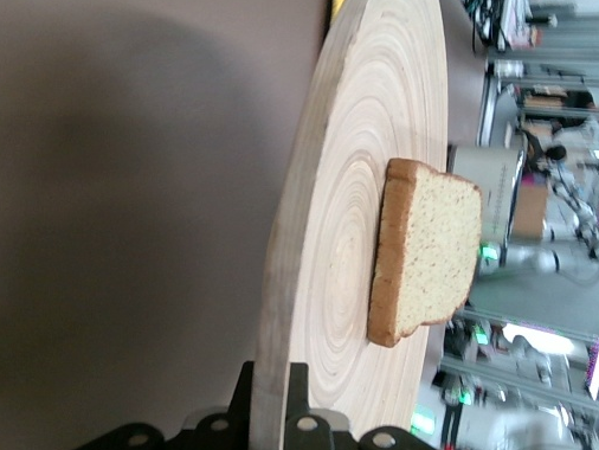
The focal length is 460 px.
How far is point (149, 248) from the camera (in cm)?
28.3
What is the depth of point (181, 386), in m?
0.33
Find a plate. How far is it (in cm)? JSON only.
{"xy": [334, 235], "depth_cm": 20.7}
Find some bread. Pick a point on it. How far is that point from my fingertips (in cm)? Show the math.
Where the fingertips would meet: at (274, 389), depth ≈ 16.4 cm
Bread: at (430, 249), depth ≈ 28.8 cm
Forward = object depth − fingertip depth = 28.8 − 16.4 = 12.4 cm
Right of the fingertips ≈ 9.0 cm
Down from the fingertips ≈ -4.1 cm
Distance = √(forward² + right² + down²) = √(12.4² + 9.0² + (-4.1)²) = 15.9 cm
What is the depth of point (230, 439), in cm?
11.1
